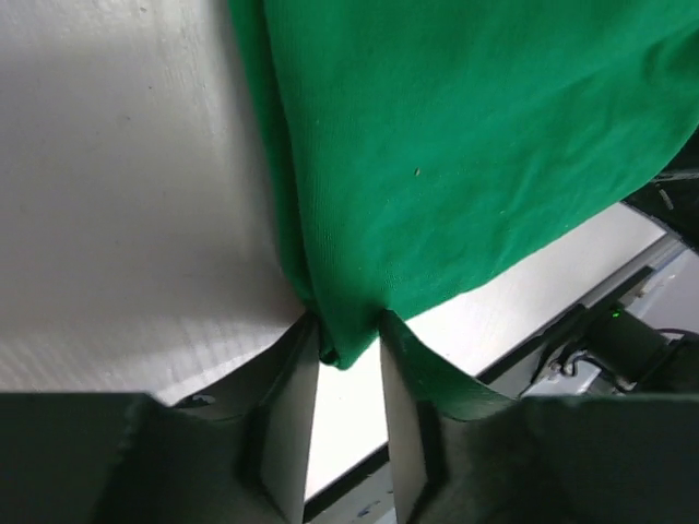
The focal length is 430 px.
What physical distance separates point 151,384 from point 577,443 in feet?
0.408

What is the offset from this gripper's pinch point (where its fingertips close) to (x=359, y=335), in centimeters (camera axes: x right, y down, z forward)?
(0.6, 0.6, 0.9)

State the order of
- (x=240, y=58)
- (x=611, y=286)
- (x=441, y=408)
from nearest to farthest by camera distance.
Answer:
1. (x=441, y=408)
2. (x=240, y=58)
3. (x=611, y=286)

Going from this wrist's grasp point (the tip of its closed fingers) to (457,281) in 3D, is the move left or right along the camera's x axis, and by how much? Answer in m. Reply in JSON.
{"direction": "right", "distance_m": 0.050}

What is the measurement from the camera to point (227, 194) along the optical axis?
105 millimetres

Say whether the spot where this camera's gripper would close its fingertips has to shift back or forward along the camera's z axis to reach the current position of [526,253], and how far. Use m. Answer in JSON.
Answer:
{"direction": "forward", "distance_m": 0.071}

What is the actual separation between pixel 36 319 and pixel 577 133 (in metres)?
0.203

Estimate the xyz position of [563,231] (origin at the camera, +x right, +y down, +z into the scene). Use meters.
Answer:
(0.115, -0.021, 0.229)

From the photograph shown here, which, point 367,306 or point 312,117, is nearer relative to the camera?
point 312,117

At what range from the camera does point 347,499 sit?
31.7cm

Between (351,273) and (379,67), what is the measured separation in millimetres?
62

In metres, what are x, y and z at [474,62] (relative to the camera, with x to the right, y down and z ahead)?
(0.037, -0.061, 0.125)

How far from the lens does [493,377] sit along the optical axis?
0.369m

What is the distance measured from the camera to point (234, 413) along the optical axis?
0.064m

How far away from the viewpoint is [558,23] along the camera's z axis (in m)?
0.134

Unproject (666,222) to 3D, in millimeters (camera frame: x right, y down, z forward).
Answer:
(161, -25, 215)

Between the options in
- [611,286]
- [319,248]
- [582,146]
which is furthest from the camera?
[611,286]

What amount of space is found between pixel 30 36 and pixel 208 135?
33 millimetres

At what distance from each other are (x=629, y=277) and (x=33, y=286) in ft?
1.743

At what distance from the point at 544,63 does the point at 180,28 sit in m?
0.119

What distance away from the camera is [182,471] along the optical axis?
41 mm

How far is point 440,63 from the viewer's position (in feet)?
0.385

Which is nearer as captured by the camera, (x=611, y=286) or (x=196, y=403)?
(x=196, y=403)

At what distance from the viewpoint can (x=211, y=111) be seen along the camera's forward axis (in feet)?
0.296

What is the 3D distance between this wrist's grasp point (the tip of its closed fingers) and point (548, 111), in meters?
0.114

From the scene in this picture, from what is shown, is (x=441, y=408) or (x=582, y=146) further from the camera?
(x=582, y=146)

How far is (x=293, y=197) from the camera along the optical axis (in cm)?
11.5
